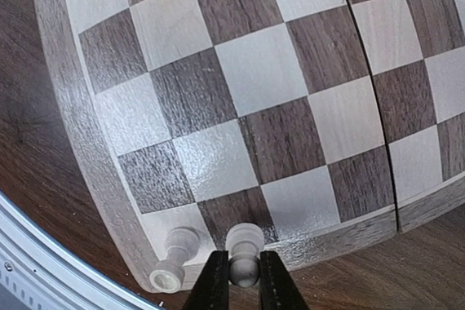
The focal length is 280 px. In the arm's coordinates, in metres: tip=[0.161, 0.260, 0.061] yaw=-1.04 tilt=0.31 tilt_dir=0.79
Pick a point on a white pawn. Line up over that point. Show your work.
White pawn: at (245, 238)
Going straight down, the gripper lands at: (244, 264)
Offset right in the image ~ 0.000 m
Offset up in the image ~ 0.004 m
Image right, in the arm's axes = (cos(yaw), sin(yaw)) = (cos(-1.04), sin(-1.04)) = (0.506, -0.862)
Image up, in the arm's axes = (-sin(yaw), cos(yaw)) = (0.862, 0.506)
Move = offset right * image right + offset up * image up = 0.000 * (0.506, -0.862) + 0.004 * (0.862, 0.506) = (0.003, 0.002) m
Goal = tip + move = (0.161, 0.260) + (0.003, 0.002) = (0.164, 0.262) m
Length of the move = sqrt(0.003**2 + 0.002**2) = 0.004 m
Lined up to begin with (within 0.02 m)? 0.004 < 0.02, so yes
